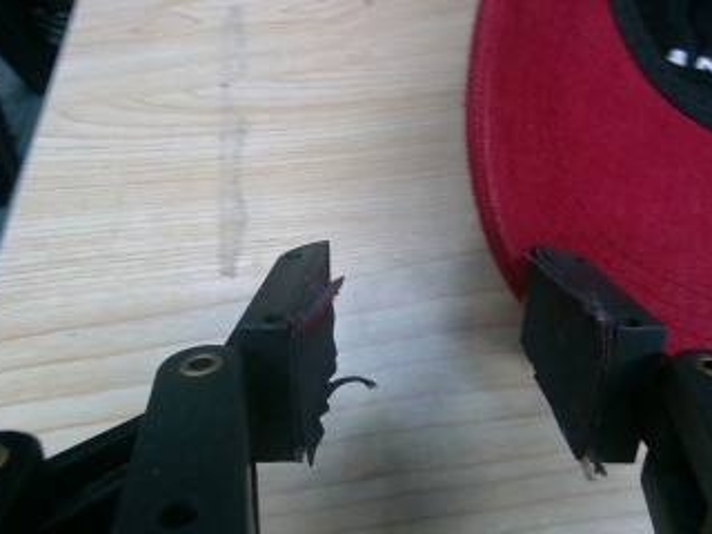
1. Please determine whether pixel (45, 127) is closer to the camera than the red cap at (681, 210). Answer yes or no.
no
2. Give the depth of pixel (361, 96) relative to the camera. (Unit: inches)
Depth: 7.5 in.
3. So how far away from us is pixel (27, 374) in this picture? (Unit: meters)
Roughly 0.146 m from the viewpoint.
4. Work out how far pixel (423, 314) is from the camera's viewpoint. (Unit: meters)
It's 0.141 m away.
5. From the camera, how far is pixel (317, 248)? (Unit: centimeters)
Approximately 10.4 cm.
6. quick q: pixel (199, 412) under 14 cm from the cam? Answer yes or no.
yes
